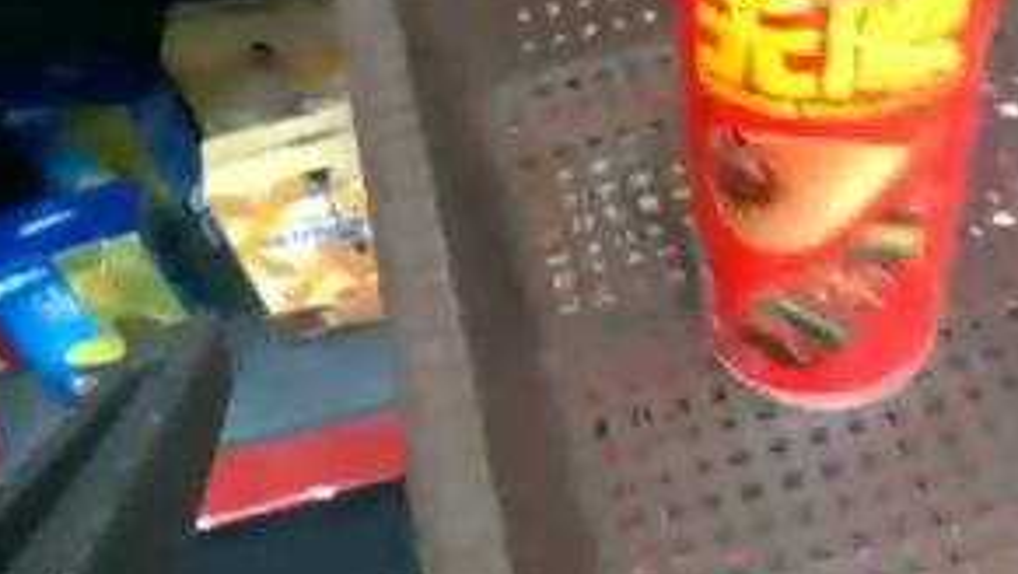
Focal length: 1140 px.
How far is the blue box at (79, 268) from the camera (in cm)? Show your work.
Real size ≈ 10.6 cm
Endpoints: (2, 328), (155, 211)
Size in the image = sqrt((155 - 2)^2 + (328 - 211)^2) = 193 px
Distance = focal length * real size / size in the image = 1140 * 10.6 / 193 = 62.6 cm
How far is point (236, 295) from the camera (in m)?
0.697
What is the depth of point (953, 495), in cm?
30.4
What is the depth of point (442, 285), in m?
0.273
